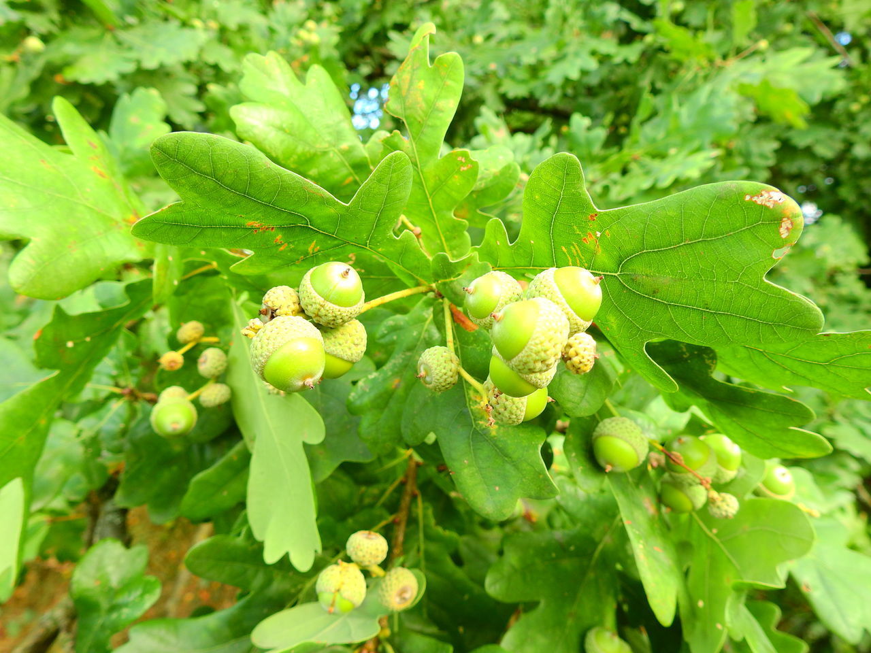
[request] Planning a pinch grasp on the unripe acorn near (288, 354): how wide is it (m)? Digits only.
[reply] 0.016
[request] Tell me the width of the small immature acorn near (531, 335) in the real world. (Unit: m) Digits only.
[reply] 0.015
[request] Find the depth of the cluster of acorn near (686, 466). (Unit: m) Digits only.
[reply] 0.188
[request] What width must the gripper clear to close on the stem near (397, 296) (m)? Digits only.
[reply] 0.002
